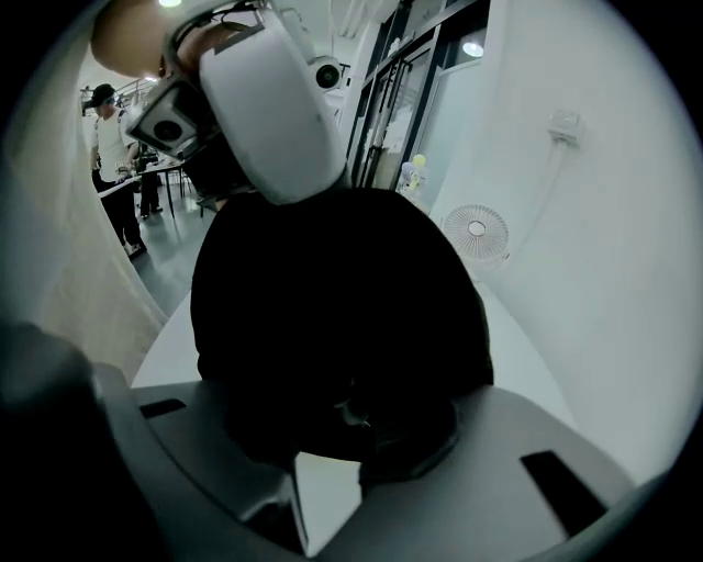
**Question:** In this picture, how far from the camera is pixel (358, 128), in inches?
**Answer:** about 98.6 in

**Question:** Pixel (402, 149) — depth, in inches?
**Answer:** about 49.4 in

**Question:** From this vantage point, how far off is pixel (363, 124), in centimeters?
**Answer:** about 224.3 cm

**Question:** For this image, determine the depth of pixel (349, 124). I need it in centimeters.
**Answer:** about 263.4 cm

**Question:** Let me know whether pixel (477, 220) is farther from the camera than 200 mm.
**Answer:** yes

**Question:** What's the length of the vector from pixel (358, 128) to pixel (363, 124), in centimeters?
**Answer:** about 32.1 cm

